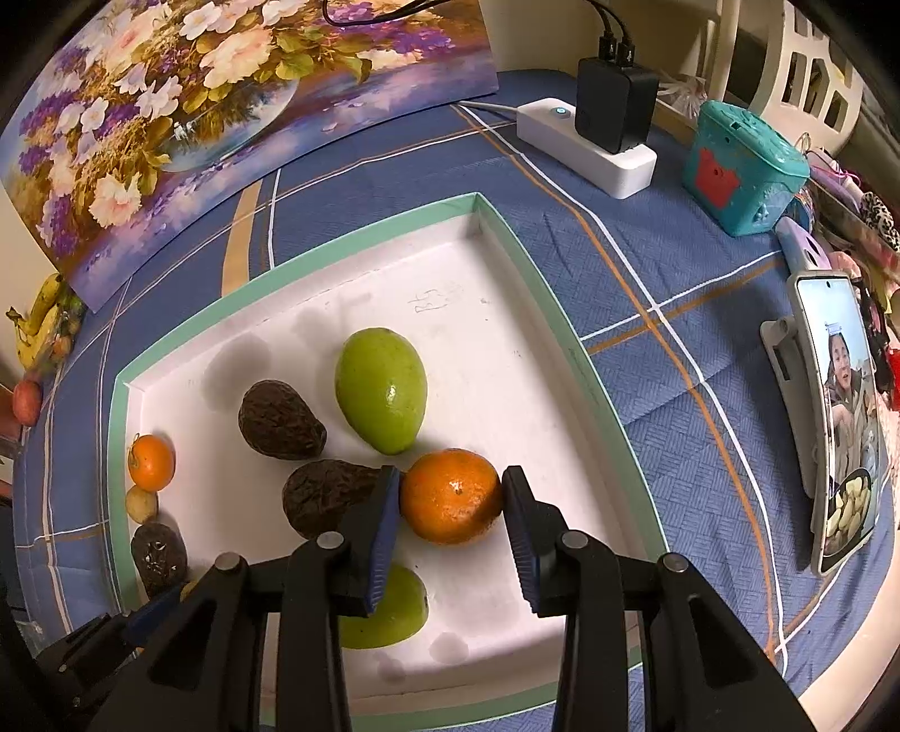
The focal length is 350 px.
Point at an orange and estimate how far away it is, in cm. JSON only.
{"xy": [450, 496], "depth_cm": 10.5}
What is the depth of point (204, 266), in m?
0.228
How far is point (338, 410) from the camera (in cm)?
16.3
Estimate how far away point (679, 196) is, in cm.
18.6
